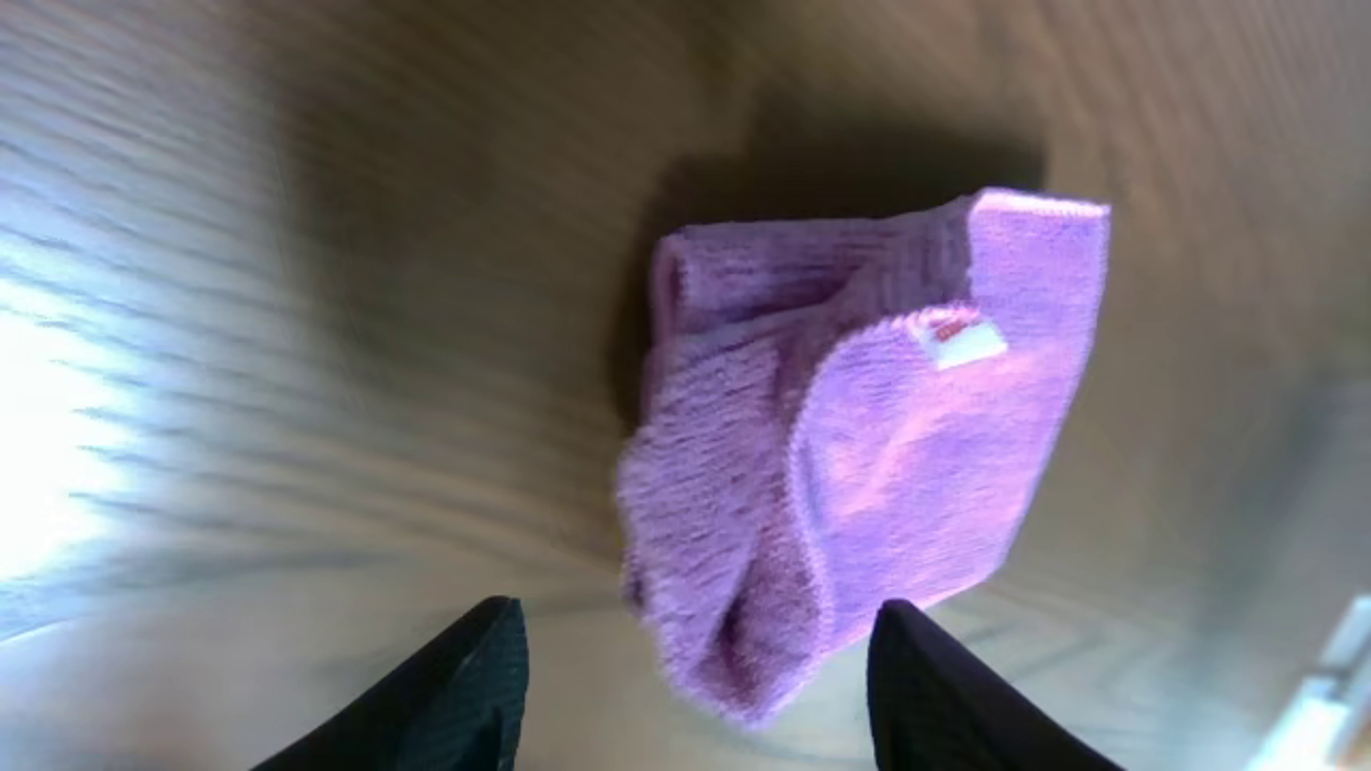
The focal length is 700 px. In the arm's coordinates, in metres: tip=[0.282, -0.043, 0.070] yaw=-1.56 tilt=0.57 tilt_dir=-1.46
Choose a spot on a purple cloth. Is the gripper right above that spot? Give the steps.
Purple cloth: at (830, 467)
Going straight down, the gripper lands at: (492, 411)
Offset right in the picture: about 0.065 m
Offset up in the picture: about -0.012 m
Picture right, in the arm's axes = (cos(yaw), sin(yaw)) = (cos(-1.56), sin(-1.56)) = (0.011, -1.000)
Picture up, in the arm's axes = (-sin(yaw), cos(yaw)) = (1.000, 0.011)
Move = offset right * picture right + offset up * picture up = 0.065 * (0.011, -1.000) + (-0.012) * (1.000, 0.011) = (-0.011, -0.065) m
Goal = tip + move = (0.282, -0.043) + (-0.011, -0.065) = (0.271, -0.108) m
Distance to move = sqrt((-0.011)^2 + (-0.065)^2) = 0.066 m
Lined up (within 0.02 m)? 0.066 >= 0.02, so no
